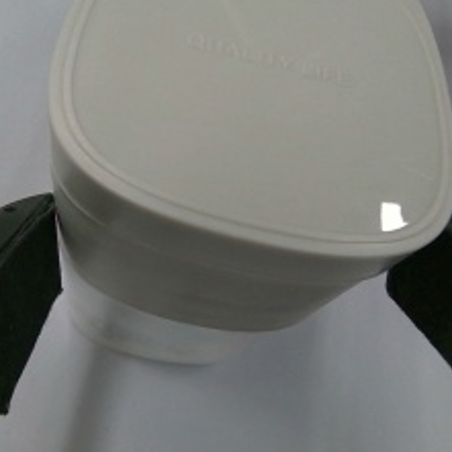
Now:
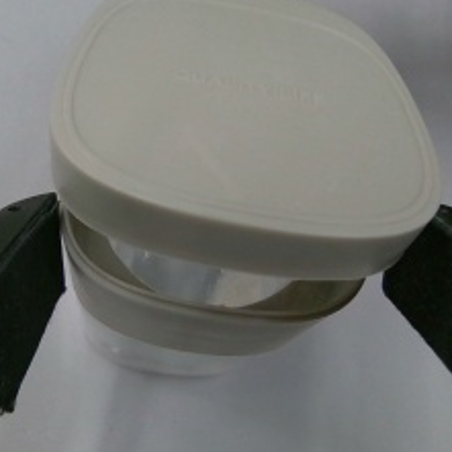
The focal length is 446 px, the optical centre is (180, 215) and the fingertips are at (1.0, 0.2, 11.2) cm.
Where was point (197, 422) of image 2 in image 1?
[190, 413]
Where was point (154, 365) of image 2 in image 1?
[144, 349]
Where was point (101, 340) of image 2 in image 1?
[87, 317]
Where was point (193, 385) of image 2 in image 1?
[185, 375]
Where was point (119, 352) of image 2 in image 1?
[105, 328]
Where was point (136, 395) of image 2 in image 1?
[123, 383]
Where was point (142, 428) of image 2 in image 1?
[131, 419]
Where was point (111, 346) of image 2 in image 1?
[97, 321]
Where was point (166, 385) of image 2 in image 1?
[157, 373]
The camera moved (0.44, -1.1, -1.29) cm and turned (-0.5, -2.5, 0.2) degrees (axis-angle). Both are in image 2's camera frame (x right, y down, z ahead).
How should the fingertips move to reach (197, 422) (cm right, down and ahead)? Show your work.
In image 1: (190, 413)
Lens distortion: small
Without the rotation = (190, 413) rotated by (0.5, 2.5, -0.2) degrees = (210, 409)
Shift in x = 210 - 197 = 13 px
Pixels from centre = 210 - 180 = 30 px
Depth = (focal length * move right - pixels from centre * move ahead) / shift = (446 * 0.44 - 30 * (-1.29)) / 13 = (196.24 - (-38.7)) / 13 = 234.94 / 13 = 18.1 cm
Right of the camera = (x - centre x) * depth / focal length = (197 - 180) * 18.1 / 446 = 0.7 cm
Down from the camera = (y - centre y) * depth / focal length = (422 - 215) * 18.1 / 446 = 8.4 cm
From the fingertips = (right, down, depth) - fingertips = (0.7, 8.4, 18.1) - (1.0, 0.2, 11.2) = (-0.3, 8.2, 6.9) cm
Would the fingertips close on that exact spot? no
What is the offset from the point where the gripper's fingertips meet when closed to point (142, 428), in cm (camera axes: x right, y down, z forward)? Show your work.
In image 1: (131, 419)
Lens distortion: small
Without the rotation = (131, 419) rotated by (0.5, 2.5, -0.2) degrees = (151, 414)
Shift in y = 414 - 428 = -14 px
Pixels from centre = 414 - 215 = 199 px
Depth = (focal length * move down - pixels from centre * move ahead) / shift = (446 * (-1.1) - 199 * (-1.29)) / (-14) = (-490.6 - (-256.71)) / (-14) = -233.89 / (-14) = 16.7 cm
Right of the camera = (x - centre x) * depth / focal length = (142 - 180) * 16.7 / 446 = -1.4 cm
Down from the camera = (y - centre y) * depth / focal length = (428 - 215) * 16.7 / 446 = 8.0 cm
From the fingertips = (right, down, depth) - fingertips = (-1.4, 8.0, 16.7) - (1.0, 0.2, 11.2) = (-2.4, 7.8, 5.5) cm
Would the fingertips close on that exact spot? no
